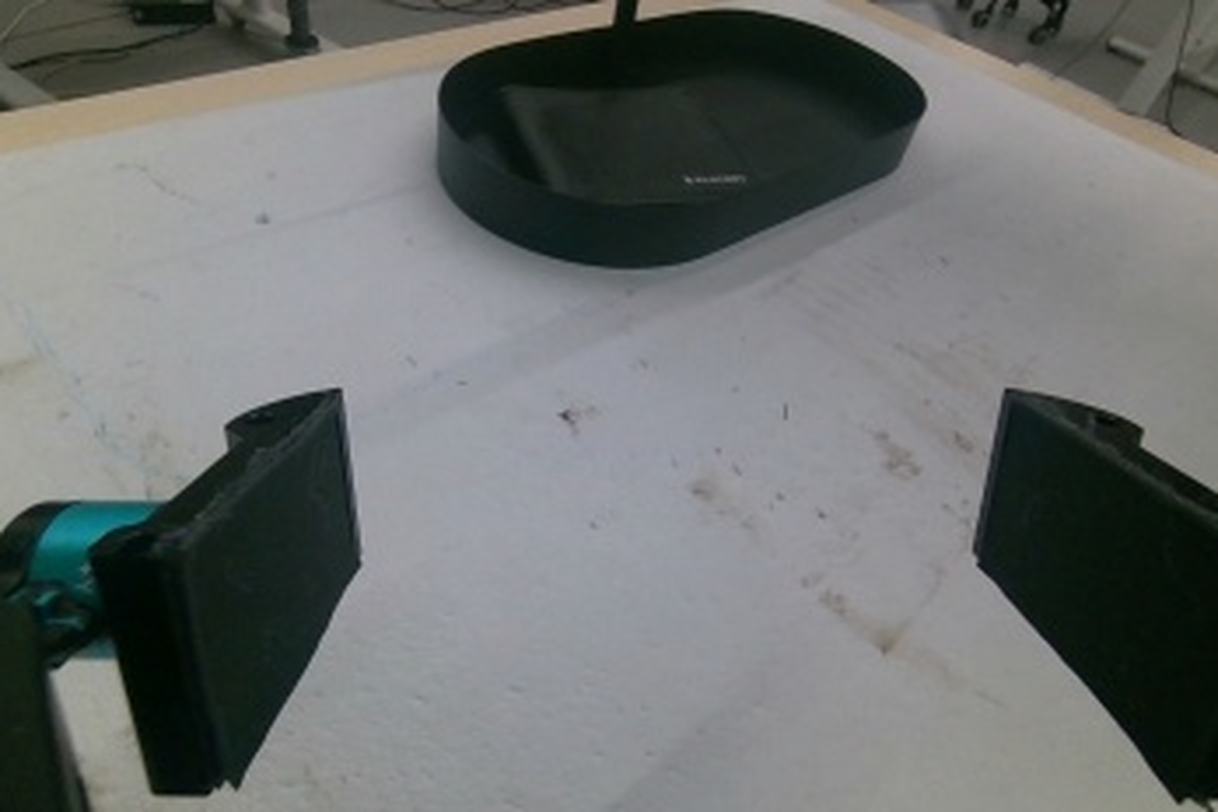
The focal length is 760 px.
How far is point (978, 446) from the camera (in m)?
0.279
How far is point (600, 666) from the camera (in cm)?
19.8
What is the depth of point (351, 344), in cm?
26.4
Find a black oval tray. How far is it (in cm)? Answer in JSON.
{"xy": [628, 229], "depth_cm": 30.6}
